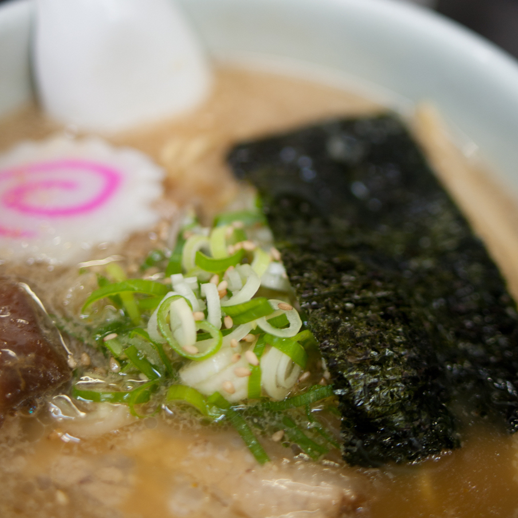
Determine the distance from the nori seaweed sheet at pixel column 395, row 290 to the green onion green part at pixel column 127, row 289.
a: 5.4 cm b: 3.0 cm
a
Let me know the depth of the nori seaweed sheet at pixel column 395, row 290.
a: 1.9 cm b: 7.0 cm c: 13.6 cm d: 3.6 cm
c
